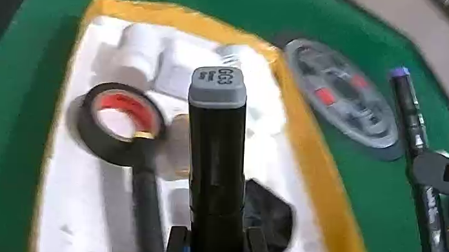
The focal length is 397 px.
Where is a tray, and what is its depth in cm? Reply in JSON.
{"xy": [324, 167], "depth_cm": 28.4}
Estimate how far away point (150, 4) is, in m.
0.326
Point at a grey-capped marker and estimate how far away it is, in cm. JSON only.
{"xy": [216, 179], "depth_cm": 9.3}
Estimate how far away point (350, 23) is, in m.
0.750
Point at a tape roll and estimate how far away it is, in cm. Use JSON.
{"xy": [123, 123], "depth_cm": 26.7}
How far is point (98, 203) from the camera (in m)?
0.220
